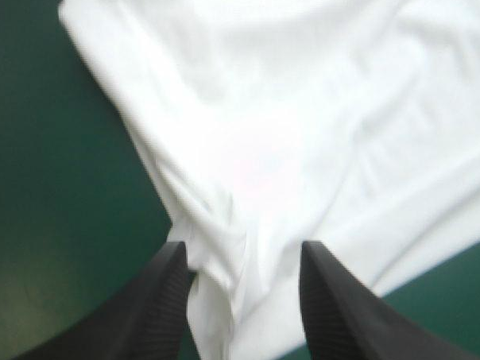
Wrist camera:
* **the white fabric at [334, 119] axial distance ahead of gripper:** 18.6 cm
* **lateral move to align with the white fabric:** right by 6.8 cm
